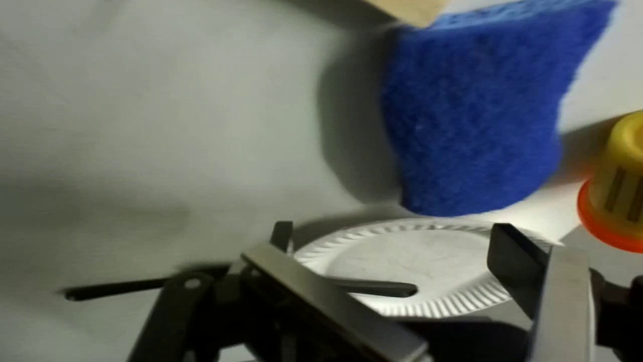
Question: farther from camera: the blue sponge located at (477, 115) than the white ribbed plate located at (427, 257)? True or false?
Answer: False

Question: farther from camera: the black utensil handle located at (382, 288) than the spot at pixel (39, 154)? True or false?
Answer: True

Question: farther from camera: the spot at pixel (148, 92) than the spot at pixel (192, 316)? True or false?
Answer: True

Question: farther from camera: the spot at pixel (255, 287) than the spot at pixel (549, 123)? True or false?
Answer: False

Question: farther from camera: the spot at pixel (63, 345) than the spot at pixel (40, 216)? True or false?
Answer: True

